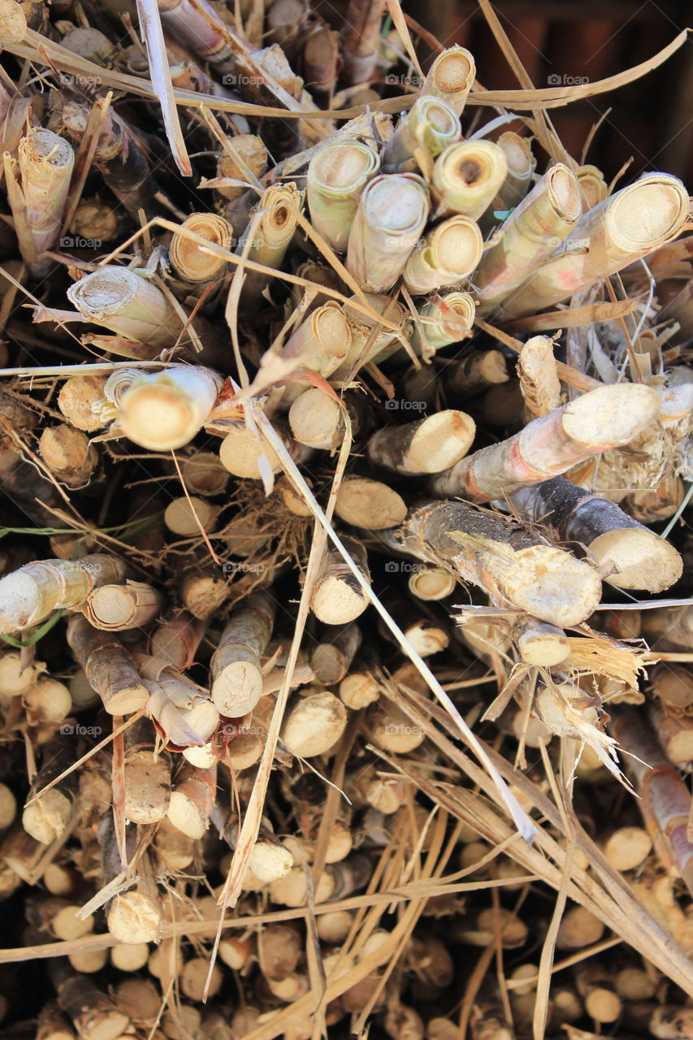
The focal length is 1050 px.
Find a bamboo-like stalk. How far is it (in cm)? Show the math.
Position in the image: (554, 442)
Edge pixels: (435, 494), (658, 396)
Span in pixels = √((658 − 435)² + (494 − 396)²) = 244 px
Real span ≈ 11.0 cm
Depth = focal length × real span ÷ span in pixels = 1050 × 11.0 ÷ 244 = 47.3 cm
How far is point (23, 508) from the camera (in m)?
0.646
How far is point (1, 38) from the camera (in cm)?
54.6
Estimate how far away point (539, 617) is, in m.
0.456
